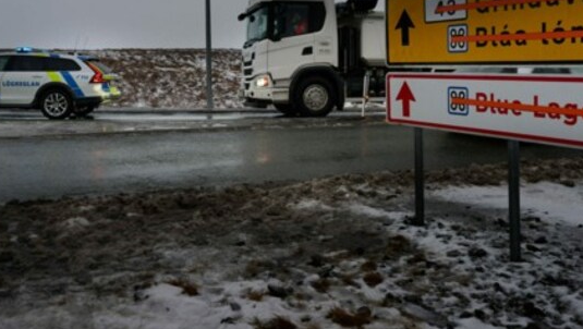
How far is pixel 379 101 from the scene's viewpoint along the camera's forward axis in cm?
1702

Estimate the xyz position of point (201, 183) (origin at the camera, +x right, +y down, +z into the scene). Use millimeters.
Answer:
(-1003, 211, 6755)

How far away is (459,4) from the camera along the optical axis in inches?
166

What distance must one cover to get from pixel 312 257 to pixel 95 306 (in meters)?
1.37

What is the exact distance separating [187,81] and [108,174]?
73.5 ft

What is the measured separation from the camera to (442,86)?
4.35 meters

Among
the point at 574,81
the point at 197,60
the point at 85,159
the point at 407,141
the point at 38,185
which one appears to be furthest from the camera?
the point at 197,60

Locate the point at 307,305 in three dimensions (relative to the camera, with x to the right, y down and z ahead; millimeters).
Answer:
(83, 718, 3104)

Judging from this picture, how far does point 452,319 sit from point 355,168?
4.91 meters

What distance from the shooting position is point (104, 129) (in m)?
12.1

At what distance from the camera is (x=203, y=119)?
14.9 meters

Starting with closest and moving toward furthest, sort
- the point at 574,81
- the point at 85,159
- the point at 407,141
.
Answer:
the point at 574,81, the point at 85,159, the point at 407,141

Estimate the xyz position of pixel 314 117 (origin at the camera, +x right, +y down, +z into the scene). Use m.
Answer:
(0.59, -1.23, 15.70)

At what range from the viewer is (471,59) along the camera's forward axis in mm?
4180

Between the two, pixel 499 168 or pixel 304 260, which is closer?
pixel 304 260

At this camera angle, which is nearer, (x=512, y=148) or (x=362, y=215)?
(x=512, y=148)

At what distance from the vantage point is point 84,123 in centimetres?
1360

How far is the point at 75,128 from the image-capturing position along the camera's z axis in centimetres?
1245

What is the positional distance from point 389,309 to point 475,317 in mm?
414

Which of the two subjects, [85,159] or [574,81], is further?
[85,159]

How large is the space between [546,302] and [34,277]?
9.23 ft

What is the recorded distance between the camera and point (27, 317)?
2.95 metres

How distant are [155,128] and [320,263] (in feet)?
29.9
